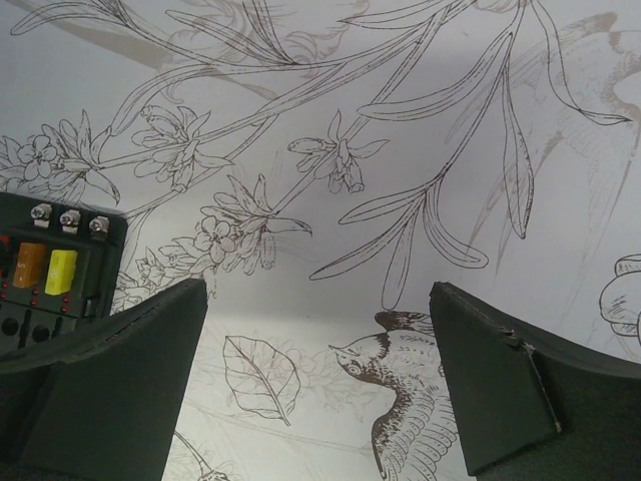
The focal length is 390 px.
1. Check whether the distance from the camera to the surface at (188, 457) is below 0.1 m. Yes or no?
No
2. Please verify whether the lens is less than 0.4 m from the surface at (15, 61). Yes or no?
Yes
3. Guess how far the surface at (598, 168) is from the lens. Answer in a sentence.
It's about 0.177 m away.
